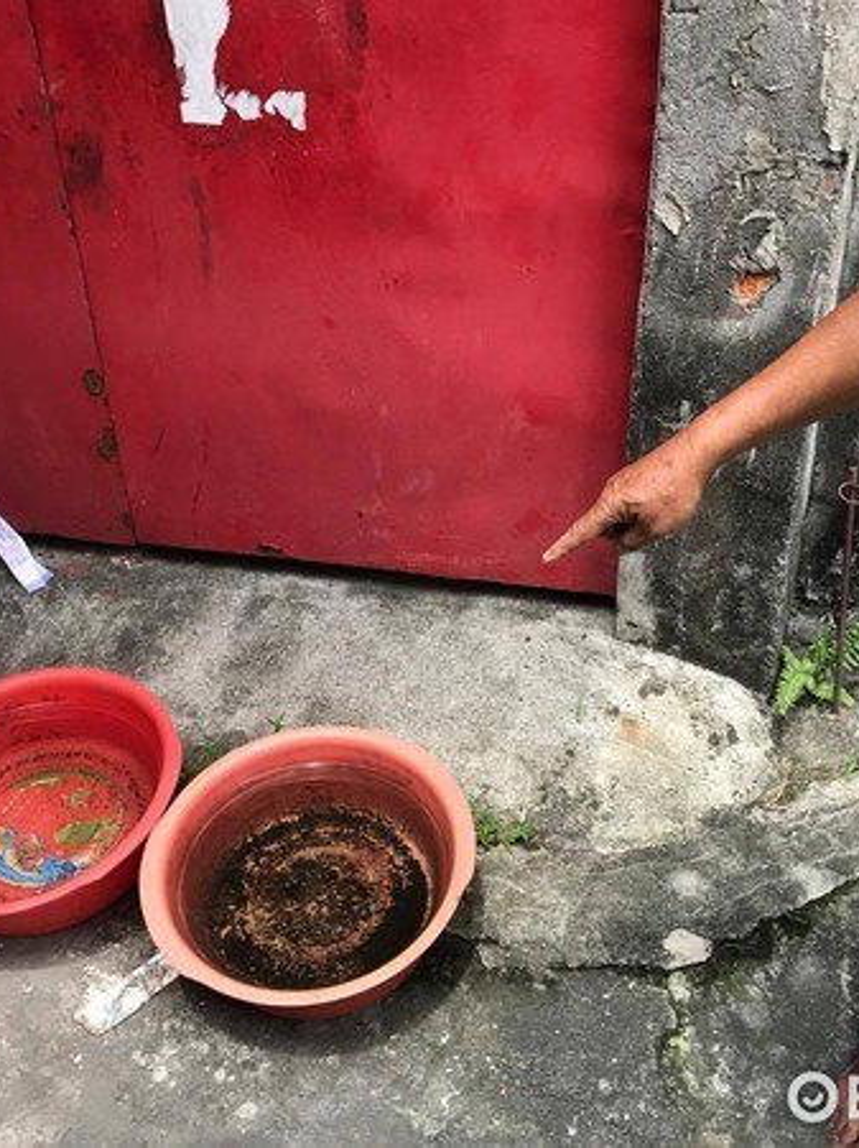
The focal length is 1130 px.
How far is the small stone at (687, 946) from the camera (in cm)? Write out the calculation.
Opposite edges: (662, 948), (713, 948)
Actual size ≈ 11.5 cm
Apparent size = 713 - 662 = 51 px
Depth = focal length * actual size / apparent size = 1130 * 11.5 / 51 = 254.8 cm
